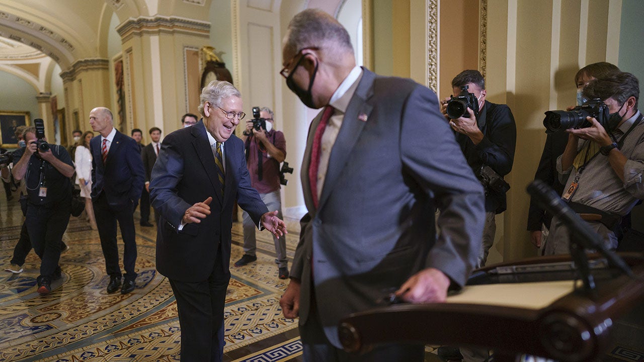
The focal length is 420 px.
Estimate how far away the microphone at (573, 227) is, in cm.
82.7
